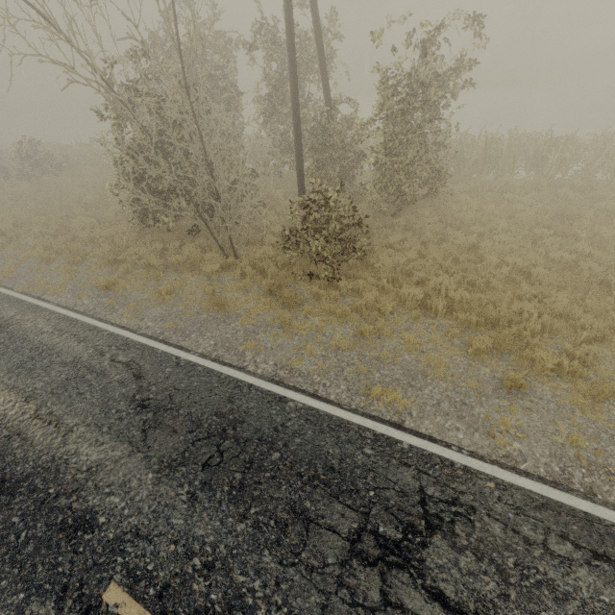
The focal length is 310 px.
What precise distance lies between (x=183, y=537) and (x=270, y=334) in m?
4.37

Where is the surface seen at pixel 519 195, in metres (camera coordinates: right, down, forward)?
(8.58, -4.53, 12.45)

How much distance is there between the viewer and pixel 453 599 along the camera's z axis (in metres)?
3.70

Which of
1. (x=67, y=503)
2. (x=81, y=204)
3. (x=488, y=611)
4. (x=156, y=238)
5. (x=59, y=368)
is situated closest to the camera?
(x=488, y=611)

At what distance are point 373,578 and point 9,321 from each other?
11285 millimetres

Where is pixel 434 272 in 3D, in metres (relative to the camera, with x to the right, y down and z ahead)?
(3.67, -1.01, 8.88)

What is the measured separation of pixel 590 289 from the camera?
7.86m

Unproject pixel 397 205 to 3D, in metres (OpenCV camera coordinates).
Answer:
(3.41, -3.88, 11.67)

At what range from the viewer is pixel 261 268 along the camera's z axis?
10.1 meters

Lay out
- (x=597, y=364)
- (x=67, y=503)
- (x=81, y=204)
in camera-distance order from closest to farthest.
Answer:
(x=67, y=503)
(x=597, y=364)
(x=81, y=204)

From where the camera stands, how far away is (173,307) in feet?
30.0

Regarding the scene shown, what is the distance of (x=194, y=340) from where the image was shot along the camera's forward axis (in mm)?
7906

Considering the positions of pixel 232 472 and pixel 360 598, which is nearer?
pixel 360 598

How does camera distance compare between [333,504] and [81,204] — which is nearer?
[333,504]

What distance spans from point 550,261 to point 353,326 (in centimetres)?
664

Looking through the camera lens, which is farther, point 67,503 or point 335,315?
point 335,315

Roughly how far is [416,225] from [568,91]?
109ft

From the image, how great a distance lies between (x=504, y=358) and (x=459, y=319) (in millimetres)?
1280

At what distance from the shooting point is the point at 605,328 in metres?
6.84

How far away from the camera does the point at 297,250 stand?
9047mm

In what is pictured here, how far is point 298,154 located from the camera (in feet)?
33.8
